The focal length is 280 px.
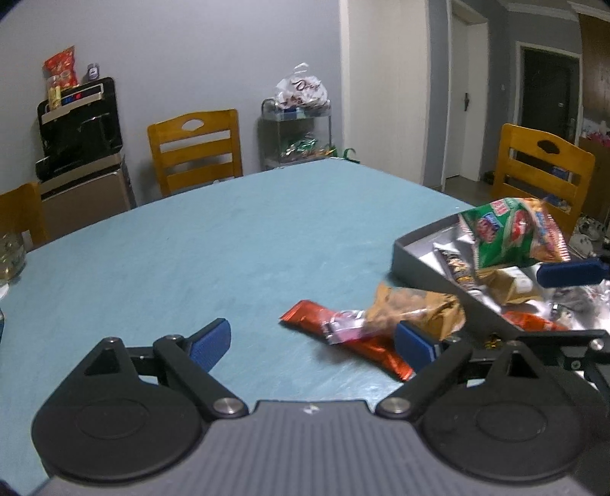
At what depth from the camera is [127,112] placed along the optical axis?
1.007 metres

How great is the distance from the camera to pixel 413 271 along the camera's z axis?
279 mm

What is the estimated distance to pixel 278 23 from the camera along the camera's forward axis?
1.165 metres

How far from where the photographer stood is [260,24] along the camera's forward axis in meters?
1.125

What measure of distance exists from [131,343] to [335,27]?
6.095ft

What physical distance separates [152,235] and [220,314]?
24.7cm

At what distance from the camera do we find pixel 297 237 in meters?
0.390

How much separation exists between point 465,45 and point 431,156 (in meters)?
1.562

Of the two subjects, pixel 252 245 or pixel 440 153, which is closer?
pixel 252 245

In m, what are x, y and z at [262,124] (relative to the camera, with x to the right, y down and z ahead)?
(-0.263, -0.692, 1.409)

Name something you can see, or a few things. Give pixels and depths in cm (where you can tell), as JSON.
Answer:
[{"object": "orange wrapper", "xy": [530, 324]}, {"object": "blue counter", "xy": [214, 248], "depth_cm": 37.7}, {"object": "brown peanut bag", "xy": [416, 309], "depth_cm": 20.2}, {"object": "tan packet", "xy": [503, 284], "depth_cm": 23.8}, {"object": "pink candy", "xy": [343, 324], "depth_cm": 22.0}, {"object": "dark tube-shaped pack", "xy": [458, 267], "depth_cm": 28.1}]

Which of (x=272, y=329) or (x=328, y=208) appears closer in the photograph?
(x=272, y=329)

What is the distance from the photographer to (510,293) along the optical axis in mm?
228

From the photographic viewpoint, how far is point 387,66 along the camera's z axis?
1.791 meters

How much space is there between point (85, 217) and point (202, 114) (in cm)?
66.5

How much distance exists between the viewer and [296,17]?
3.919 feet

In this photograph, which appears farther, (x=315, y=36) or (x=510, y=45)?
(x=510, y=45)

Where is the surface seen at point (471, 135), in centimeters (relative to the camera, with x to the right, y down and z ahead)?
(186.0, -139.2, 279.1)
